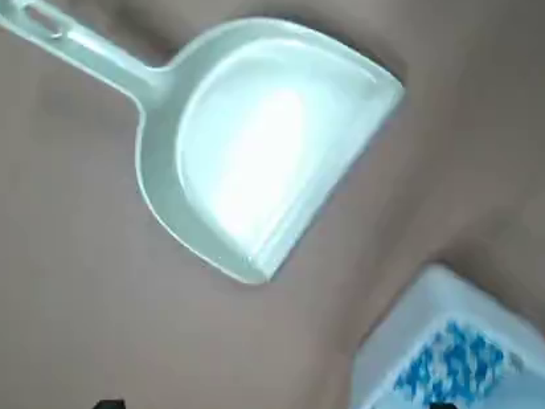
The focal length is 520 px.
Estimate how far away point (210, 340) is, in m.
0.54
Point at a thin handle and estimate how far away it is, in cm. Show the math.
Location: (16, 7)
Edges: (63, 60), (83, 27)
Size in pixels = √((83 - 63)² + (60 - 27)²) = 39 px
Physical size ≈ 3.1 cm
Distance from the camera = focal length · physical size / size in pixels = 520 · 3.1 / 39 = 41.3 cm
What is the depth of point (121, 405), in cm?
14.1
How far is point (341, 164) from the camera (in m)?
0.47
